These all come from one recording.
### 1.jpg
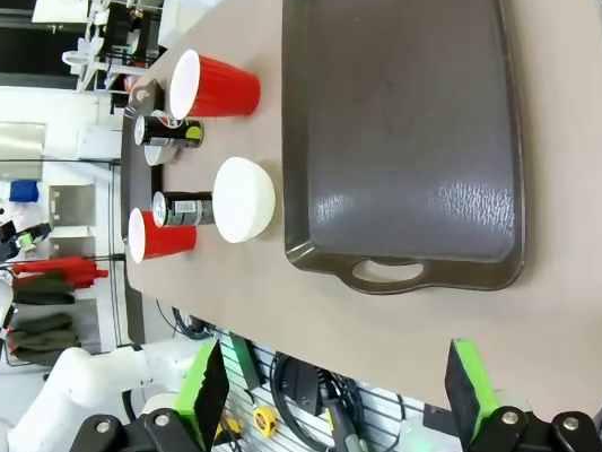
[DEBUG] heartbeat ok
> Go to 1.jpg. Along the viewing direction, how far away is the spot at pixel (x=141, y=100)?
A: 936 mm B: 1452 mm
A
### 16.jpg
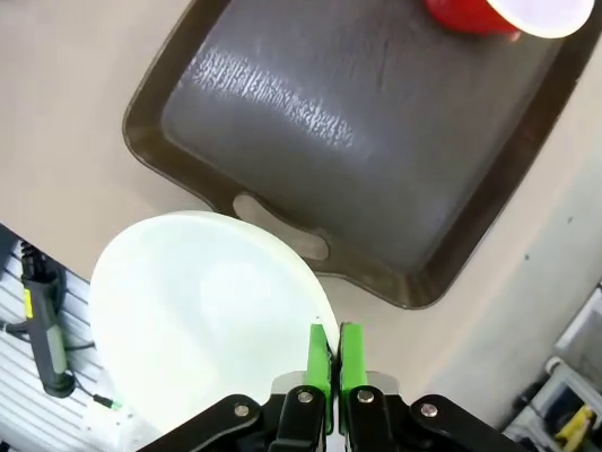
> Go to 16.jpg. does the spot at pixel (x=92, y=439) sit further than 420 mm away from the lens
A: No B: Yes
B
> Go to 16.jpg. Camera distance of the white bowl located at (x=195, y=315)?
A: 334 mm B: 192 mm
B
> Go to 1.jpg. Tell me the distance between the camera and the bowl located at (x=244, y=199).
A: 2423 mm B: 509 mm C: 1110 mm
B
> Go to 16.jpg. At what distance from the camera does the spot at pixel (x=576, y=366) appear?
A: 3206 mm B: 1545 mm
B
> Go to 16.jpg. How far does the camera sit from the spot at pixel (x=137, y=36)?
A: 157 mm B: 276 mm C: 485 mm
B
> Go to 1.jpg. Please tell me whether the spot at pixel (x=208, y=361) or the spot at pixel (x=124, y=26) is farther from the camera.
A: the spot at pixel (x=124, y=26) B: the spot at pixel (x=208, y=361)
A
